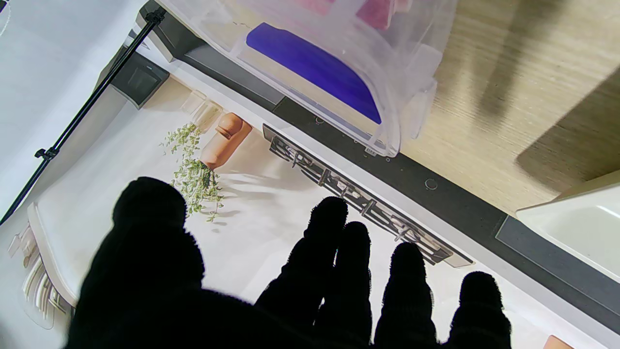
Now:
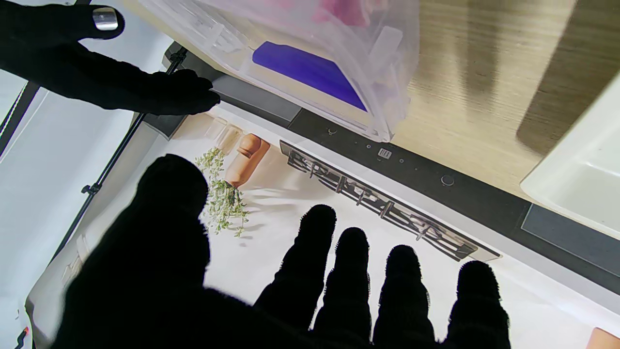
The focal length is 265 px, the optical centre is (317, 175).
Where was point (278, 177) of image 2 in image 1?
[258, 163]
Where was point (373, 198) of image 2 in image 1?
[355, 194]
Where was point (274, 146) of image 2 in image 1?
[256, 129]
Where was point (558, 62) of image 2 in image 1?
[590, 104]
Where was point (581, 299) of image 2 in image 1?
[541, 308]
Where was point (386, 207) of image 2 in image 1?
[368, 205]
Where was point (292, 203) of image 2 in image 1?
[272, 192]
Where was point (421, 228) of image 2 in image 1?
[401, 229]
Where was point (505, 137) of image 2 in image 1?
[504, 158]
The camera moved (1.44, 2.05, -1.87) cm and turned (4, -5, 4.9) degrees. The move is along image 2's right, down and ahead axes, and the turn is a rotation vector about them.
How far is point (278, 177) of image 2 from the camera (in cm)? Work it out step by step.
Same point in image 1: (258, 163)
Lens distortion: small
Without the rotation = (258, 163) rotated by (-4, 5, -4.9) degrees = (282, 186)
Disparity in y = 186 - 177 = 9 px, too small to triangulate
Depth: about 69.1 cm
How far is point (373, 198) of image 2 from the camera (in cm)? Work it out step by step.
Same point in image 1: (355, 194)
Lens distortion: small
Without the rotation = (355, 194) rotated by (-4, 5, -4.9) degrees = (382, 209)
Disparity in y = 209 - 198 = 11 px
Pixels from centre = 209 - 175 = 34 px
Depth = (focal length * move down - pixels from centre * move ahead) / disparity = (265 * 2.05 - 34 * (-1.87)) / 11 = (543.25 - (-63.58)) / 11 = 606.83 / 11 = 55.2 cm
